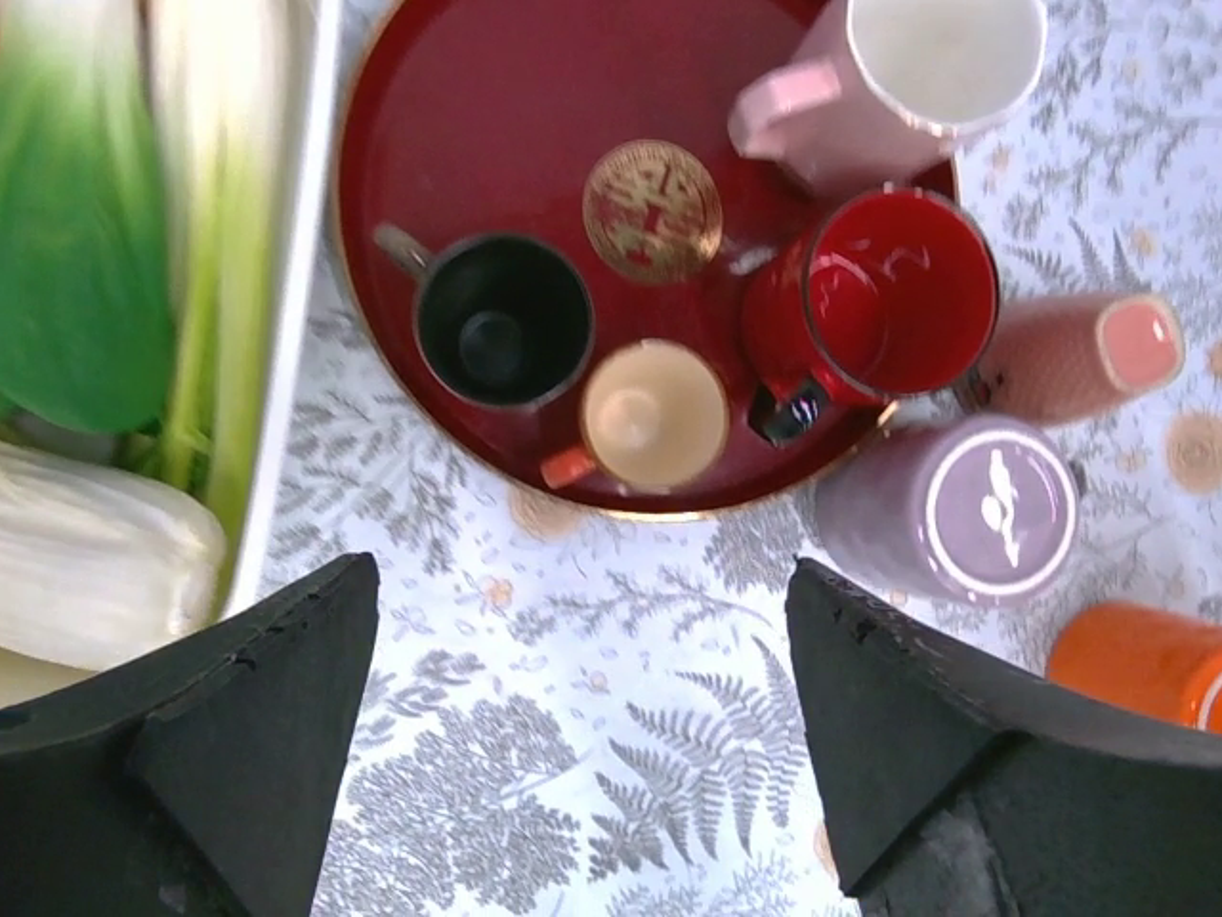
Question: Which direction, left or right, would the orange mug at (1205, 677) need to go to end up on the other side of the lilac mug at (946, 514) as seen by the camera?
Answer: left

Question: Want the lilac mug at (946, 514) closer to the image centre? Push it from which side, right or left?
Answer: right

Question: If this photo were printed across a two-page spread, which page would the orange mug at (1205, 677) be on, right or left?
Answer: right

